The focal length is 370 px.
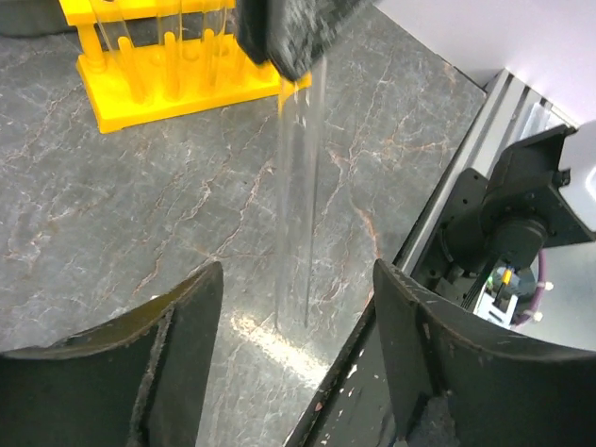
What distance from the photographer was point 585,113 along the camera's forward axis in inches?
20.31

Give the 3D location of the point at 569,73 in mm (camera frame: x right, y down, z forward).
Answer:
(365, -203, 490)

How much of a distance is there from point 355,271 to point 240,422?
6.37 inches

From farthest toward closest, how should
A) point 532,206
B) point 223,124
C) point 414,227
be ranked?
point 414,227 > point 223,124 > point 532,206

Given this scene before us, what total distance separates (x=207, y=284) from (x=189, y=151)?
0.249 metres

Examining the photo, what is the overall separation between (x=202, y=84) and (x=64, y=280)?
0.214 m

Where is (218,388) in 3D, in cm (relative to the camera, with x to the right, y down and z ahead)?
(-6.1, 12.7, 28.3)

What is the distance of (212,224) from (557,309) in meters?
0.379

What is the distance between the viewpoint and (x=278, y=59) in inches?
3.93

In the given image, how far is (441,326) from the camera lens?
83 mm

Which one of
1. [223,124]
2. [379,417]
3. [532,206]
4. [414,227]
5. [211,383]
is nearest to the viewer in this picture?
[532,206]

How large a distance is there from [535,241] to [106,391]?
0.956 ft

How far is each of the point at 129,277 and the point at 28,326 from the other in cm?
7.3

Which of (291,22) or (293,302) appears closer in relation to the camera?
(291,22)

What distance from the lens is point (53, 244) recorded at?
0.942 ft

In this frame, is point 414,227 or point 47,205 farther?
point 414,227

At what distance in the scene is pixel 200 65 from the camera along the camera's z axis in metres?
0.367

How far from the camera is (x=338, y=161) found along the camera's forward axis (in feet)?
1.278

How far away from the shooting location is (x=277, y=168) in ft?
1.204

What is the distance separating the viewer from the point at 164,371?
0.087 meters

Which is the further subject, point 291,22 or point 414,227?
point 414,227

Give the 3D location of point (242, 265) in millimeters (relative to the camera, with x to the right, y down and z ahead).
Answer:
(-48, 37, 323)

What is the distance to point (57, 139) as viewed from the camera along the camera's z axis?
31.8cm
